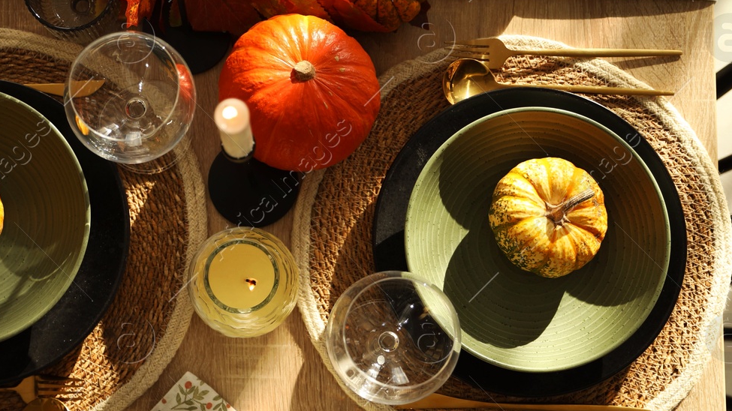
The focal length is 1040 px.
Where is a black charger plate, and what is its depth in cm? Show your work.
Pixel: (415, 166)
Endpoints: (429, 121), (638, 356)
Apparent size = √((638 - 429)² + (356 - 121)²) = 314 px
True size ≈ 26.9 cm
Depth = focal length · true size / apparent size = 1040 · 26.9 / 314 = 89.1 cm
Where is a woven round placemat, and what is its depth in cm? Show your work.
Pixel: (642, 382)
Endpoints: (314, 174), (706, 361)
Apparent size = √((706 - 314)² + (361 - 174)²) = 434 px
True size ≈ 38.3 cm
Depth = focal length · true size / apparent size = 1040 · 38.3 / 434 = 91.8 cm
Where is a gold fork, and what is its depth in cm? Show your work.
Pixel: (502, 52)
Endpoints: (452, 46), (682, 52)
Apparent size = √((682 - 452)² + (52 - 46)²) = 230 px
True size ≈ 20.7 cm
Depth = focal length · true size / apparent size = 1040 · 20.7 / 230 = 93.6 cm
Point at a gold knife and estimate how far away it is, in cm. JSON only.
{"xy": [524, 406], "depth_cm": 88.8}
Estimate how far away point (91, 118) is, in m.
0.818
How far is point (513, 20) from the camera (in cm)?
95.2
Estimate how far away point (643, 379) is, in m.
0.901
